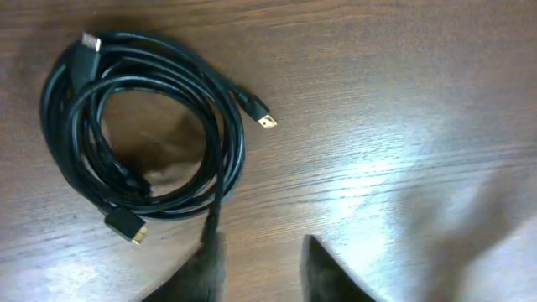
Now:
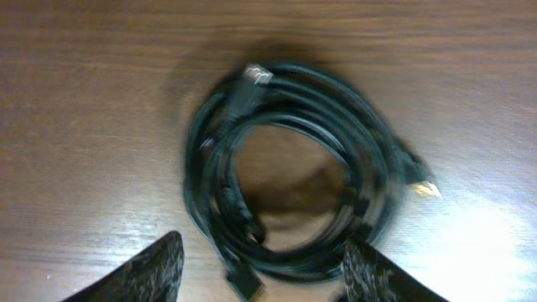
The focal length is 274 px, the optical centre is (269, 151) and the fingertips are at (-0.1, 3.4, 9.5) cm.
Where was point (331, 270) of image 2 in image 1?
[204, 201]
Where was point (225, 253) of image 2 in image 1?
[104, 203]
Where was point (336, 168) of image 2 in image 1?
[196, 118]
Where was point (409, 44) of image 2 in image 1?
[224, 6]
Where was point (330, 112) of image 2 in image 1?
[172, 71]
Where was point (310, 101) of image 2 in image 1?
[153, 63]
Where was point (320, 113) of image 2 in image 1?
[166, 73]
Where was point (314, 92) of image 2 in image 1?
[153, 55]
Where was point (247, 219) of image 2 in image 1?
[126, 177]
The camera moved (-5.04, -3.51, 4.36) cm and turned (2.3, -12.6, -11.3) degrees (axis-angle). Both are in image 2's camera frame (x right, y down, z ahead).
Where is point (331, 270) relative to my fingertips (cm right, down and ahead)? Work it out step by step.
In image 1: (204, 201)
Lens distortion: small
Corrected for the turn = (204, 201) rotated by (-2.3, 12.6, 11.3) degrees = (255, 203)
Shift in x = 255 − 331 = -76 px
Pixels from centre = 255 − 269 = -14 px
Depth = (focal length × move right − pixels from centre × move ahead) / shift = (274 × (-5.04) − (-14) × 4.36) / (-76) = (-1380.96 − (-61.04)) / (-76) = -1319.92 / (-76) = 17.4 cm
Right of the camera = (x − centre x) × depth / focal length = (331 − 269) × 17.4 / 274 = 3.9 cm
Down from the camera = (y − centre y) × depth / focal length = (270 − 151) × 17.4 / 274 = 7.6 cm
From the fingertips = (right, down, depth) − fingertips = (3.9, 7.6, 17.4) − (-0.1, 3.4, 9.5) = (4.0, 4.2, 7.9) cm
Between the fingers? no
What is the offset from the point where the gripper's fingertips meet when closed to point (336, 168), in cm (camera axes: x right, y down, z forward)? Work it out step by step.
In image 1: (196, 118)
Lens distortion: small
Corrected for the turn = (196, 118) rotated by (-2.3, 12.6, 11.3) degrees = (264, 123)
Shift in x = 264 − 336 = -72 px
Pixels from centre = 264 − 269 = -5 px
Depth = (focal length × move right − pixels from centre × move ahead) / shift = (274 × (-5.04) − (-5) × 4.36) / (-72) = (-1380.96 − (-21.8)) / (-72) = -1359.16 / (-72) = 18.9 cm
Right of the camera = (x − centre x) × depth / focal length = (336 − 269) × 18.9 / 274 = 4.6 cm
Down from the camera = (y − centre y) × depth / focal length = (168 − 151) × 18.9 / 274 = 1.2 cm
From the fingertips = (right, down, depth) − fingertips = (4.6, 1.2, 18.9) − (-0.1, 3.4, 9.5) = (4.7, -2.2, 9.4) cm
Between the fingers? no
